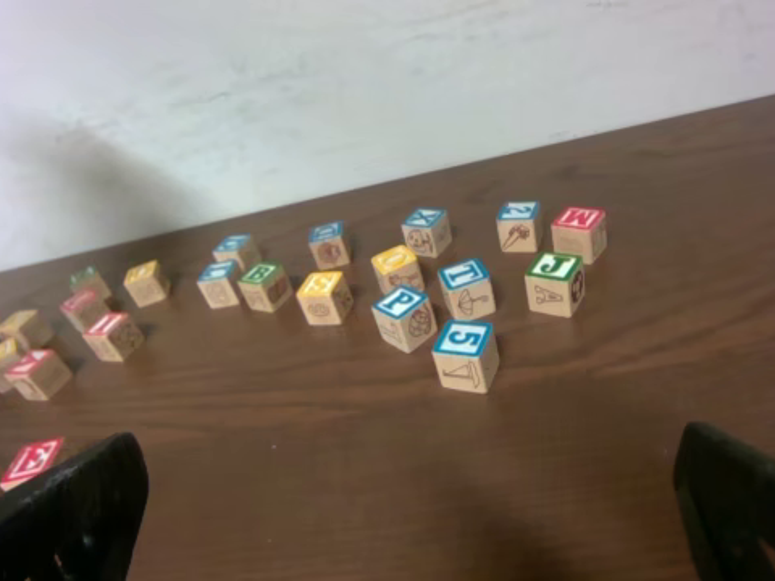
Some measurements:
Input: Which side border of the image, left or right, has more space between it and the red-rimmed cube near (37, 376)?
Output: right
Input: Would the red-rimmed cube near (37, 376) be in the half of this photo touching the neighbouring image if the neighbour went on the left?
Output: yes
